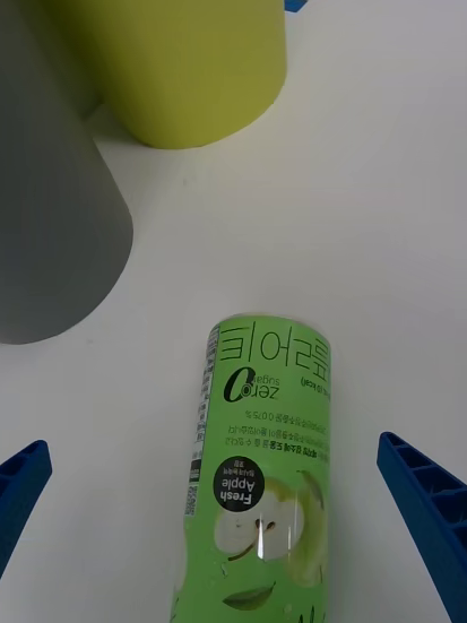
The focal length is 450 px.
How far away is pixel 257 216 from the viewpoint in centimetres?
31.9

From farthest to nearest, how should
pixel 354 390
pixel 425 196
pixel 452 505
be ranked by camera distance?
pixel 425 196
pixel 354 390
pixel 452 505

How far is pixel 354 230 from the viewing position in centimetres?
29.0

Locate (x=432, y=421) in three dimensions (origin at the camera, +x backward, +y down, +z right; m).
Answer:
(-0.223, 0.055, 0.099)

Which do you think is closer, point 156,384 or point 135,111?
point 156,384

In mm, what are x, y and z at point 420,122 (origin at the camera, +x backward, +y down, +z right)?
(-318, -132, 131)

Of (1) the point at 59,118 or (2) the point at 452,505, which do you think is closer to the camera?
(2) the point at 452,505

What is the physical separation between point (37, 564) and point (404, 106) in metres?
0.39

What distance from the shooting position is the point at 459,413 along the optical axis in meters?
0.22

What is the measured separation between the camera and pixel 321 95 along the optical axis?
1.178 ft

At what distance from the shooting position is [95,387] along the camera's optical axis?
28.9 centimetres

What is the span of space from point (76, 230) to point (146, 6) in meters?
0.14

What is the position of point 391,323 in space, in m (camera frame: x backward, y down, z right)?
(-0.253, 0.007, 0.089)

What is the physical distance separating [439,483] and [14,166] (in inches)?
8.93

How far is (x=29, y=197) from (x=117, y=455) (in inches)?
6.10

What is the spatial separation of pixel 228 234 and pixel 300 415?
165mm

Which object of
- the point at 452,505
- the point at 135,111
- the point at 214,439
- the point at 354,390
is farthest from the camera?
the point at 135,111

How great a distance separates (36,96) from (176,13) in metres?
0.11

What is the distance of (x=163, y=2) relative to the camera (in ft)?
0.88

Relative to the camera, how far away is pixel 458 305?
247mm

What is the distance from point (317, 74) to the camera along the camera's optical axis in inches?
14.66

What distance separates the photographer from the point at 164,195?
35.5cm

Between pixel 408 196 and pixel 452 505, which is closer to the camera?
pixel 452 505
